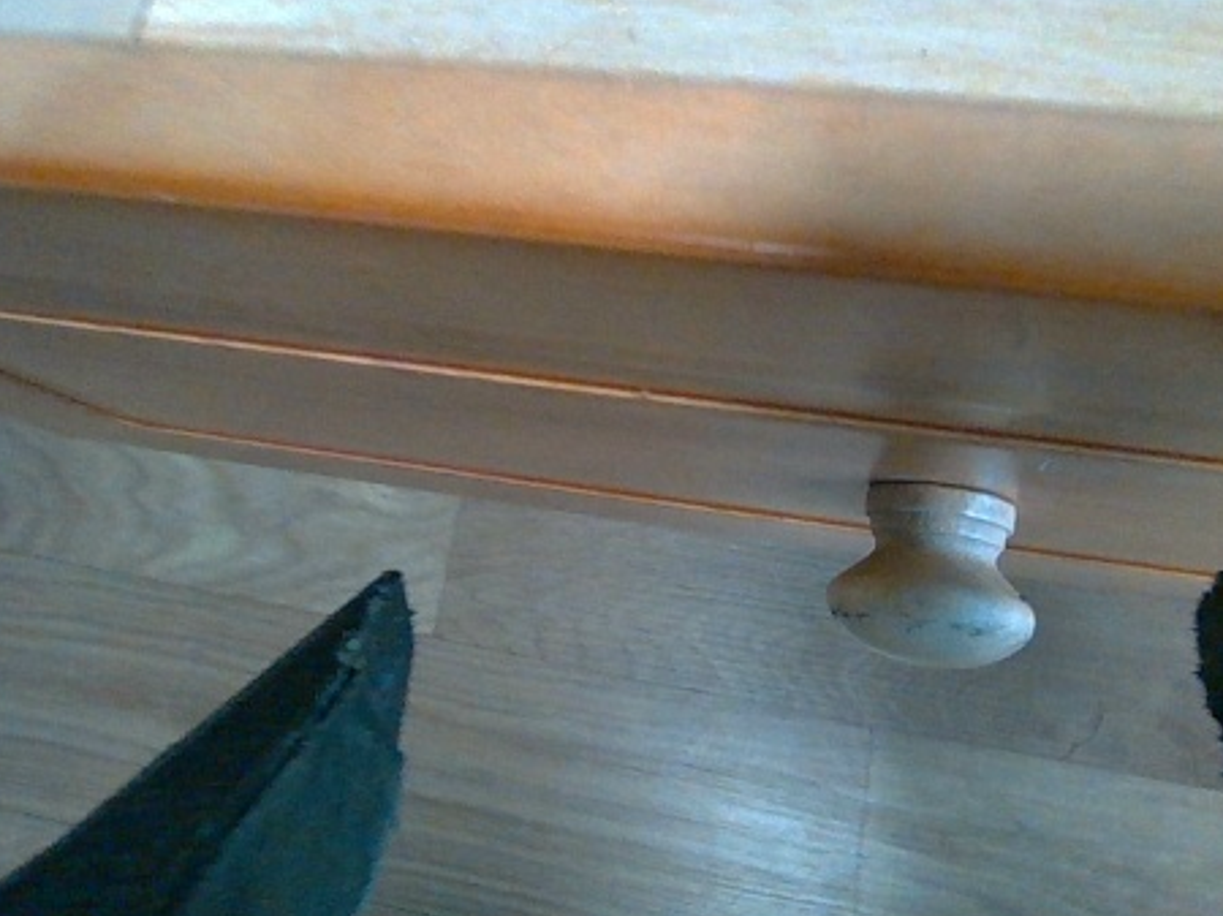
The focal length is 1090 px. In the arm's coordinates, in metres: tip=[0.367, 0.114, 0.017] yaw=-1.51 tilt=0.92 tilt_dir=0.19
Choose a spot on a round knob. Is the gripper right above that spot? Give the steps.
Round knob: at (933, 572)
Where the gripper would land: (859, 747)
Offset right in the picture ≈ 0.015 m
Offset up in the picture ≈ 0.006 m
Picture right, in the arm's axes = (cos(yaw), sin(yaw)) = (cos(-1.51), sin(-1.51)) = (0.061, -0.998)
Picture up, in the arm's axes = (-sin(yaw), cos(yaw)) = (0.998, 0.061)
Move = offset right × picture right + offset up × picture up = 0.015 × (0.061, -0.998) + 0.006 × (0.998, 0.061) = (0.007, -0.015) m
New position = tip + move = (0.367, 0.114) + (0.007, -0.015) = (0.374, 0.099) m
Distance to move = √(0.007² + (-0.015)²) = 0.017 m
Lined up (within 0.02 m)? 0.017 < 0.02, so yes
